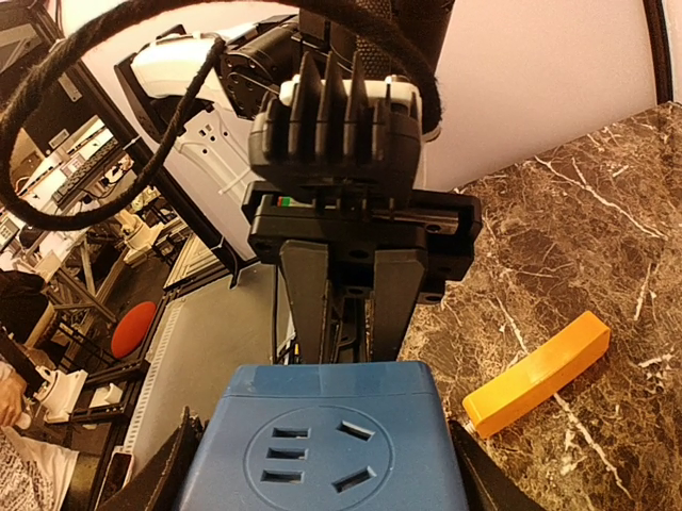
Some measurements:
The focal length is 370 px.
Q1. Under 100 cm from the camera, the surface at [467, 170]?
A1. yep

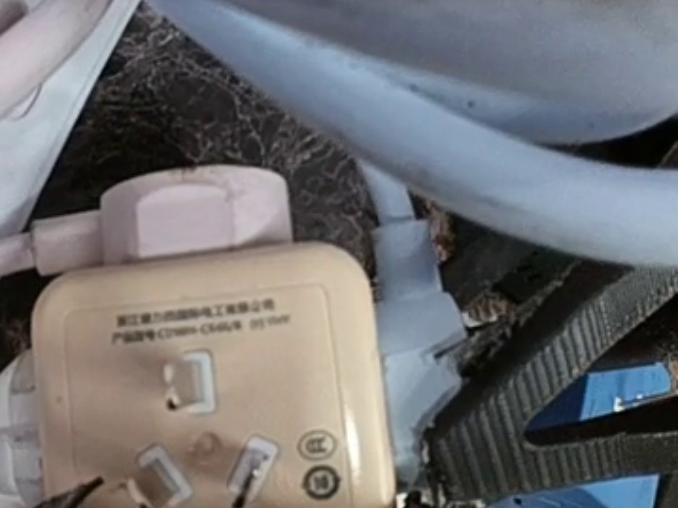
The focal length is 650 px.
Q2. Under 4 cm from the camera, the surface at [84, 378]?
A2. nope

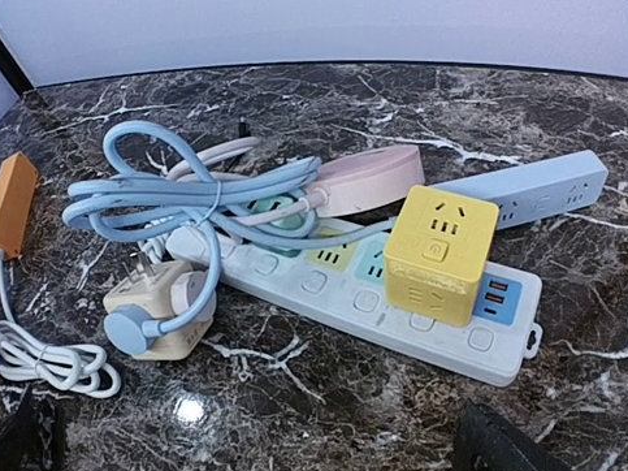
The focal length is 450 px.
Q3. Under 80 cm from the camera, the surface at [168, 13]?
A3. yep

